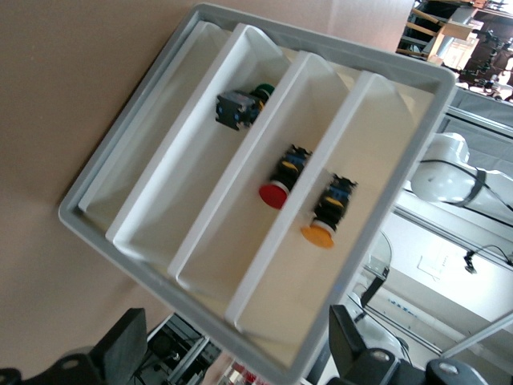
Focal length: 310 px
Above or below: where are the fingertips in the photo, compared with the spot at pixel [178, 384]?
Above.

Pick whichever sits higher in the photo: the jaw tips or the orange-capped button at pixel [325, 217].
The orange-capped button at pixel [325, 217].

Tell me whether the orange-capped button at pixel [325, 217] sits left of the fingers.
No.

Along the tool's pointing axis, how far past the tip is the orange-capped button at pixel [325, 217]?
~0.188 m.

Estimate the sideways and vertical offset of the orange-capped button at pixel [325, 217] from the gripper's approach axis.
0.084 m right / 0.022 m up.

